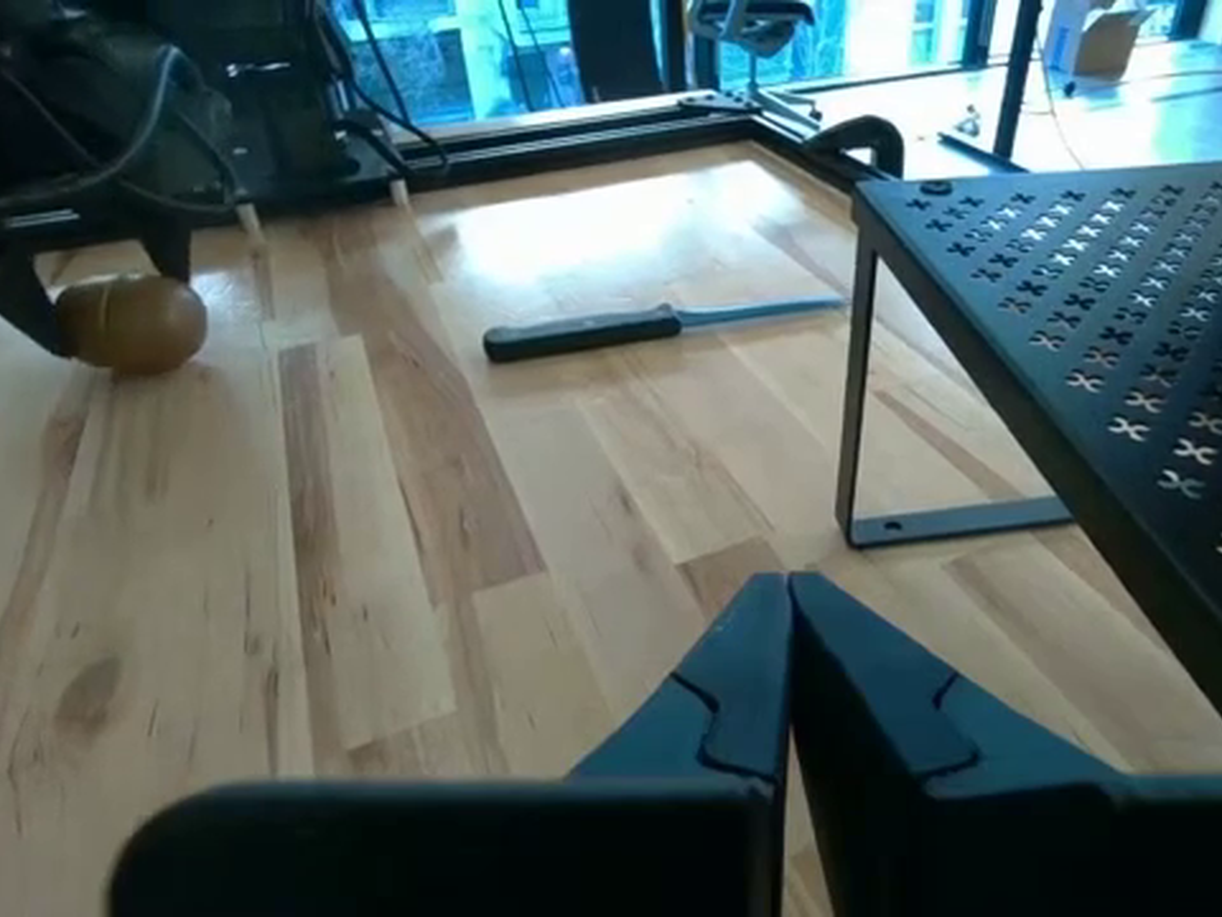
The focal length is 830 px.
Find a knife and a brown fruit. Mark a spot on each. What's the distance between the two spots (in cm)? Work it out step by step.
Knife: at (512, 342), depth ≈ 43.7 cm
Brown fruit: at (133, 319), depth ≈ 41.7 cm
Gap in the image plane ≈ 19.0 cm
Depth gap = 43.7 − 41.7 = 2.0 cm
Distance = √(gap in the image plane² + depth gap²) = √(19.0² + 2.0²) = 19.1 cm
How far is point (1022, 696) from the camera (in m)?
0.267
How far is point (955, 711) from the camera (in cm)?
6.7
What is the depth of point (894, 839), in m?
0.063
